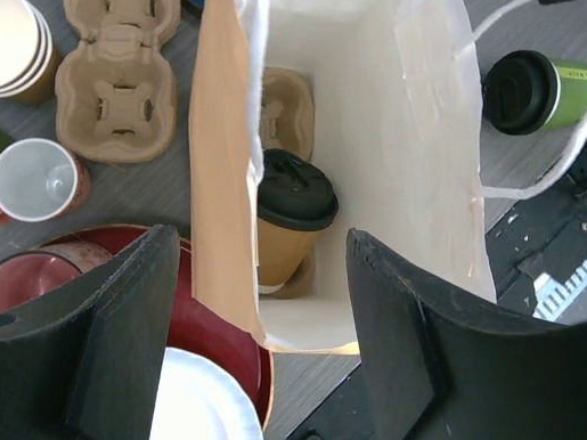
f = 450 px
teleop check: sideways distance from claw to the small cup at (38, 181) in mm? left 215
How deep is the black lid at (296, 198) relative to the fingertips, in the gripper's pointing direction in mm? 126
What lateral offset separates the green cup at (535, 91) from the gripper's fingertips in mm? right 267
